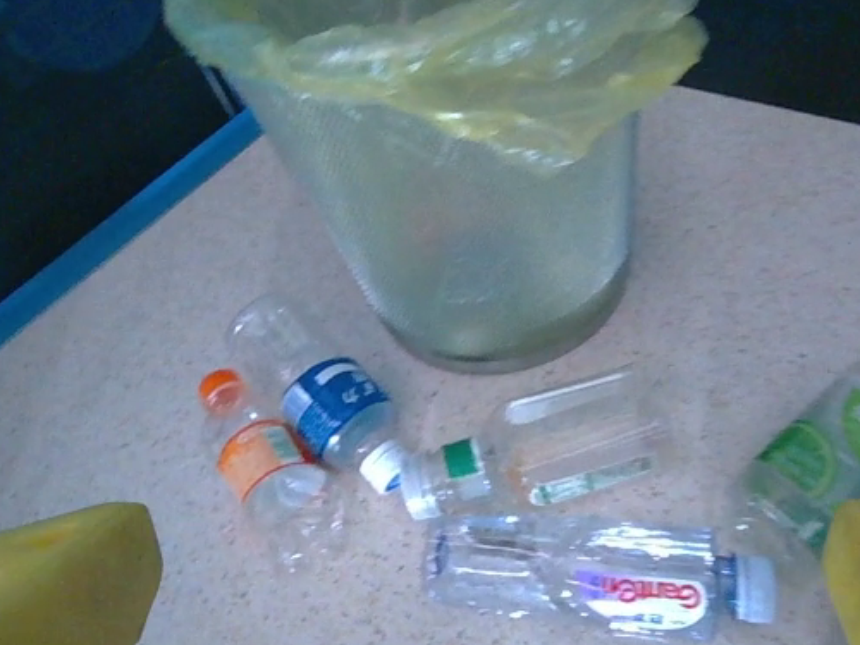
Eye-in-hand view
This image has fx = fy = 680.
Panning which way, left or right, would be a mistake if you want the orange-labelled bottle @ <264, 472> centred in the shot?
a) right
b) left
a
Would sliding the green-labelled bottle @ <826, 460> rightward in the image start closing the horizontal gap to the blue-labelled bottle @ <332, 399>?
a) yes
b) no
b
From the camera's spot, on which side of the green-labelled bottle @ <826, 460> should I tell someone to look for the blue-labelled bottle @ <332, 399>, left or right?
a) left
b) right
a
